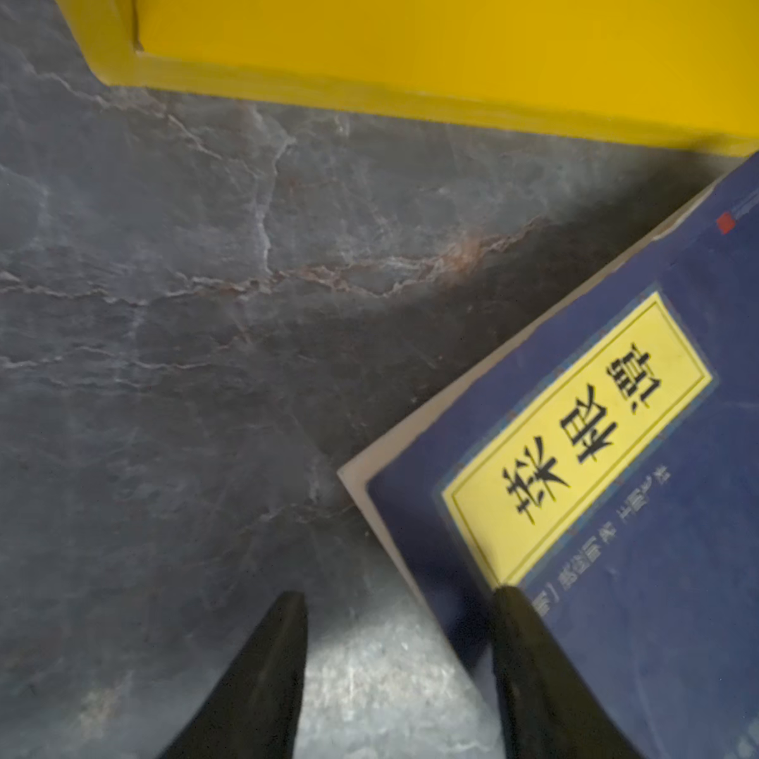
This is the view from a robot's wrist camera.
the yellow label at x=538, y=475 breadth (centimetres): 3.1
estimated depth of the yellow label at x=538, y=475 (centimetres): 10.8
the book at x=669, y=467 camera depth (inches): 4.8
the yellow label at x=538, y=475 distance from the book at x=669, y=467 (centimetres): 4.3
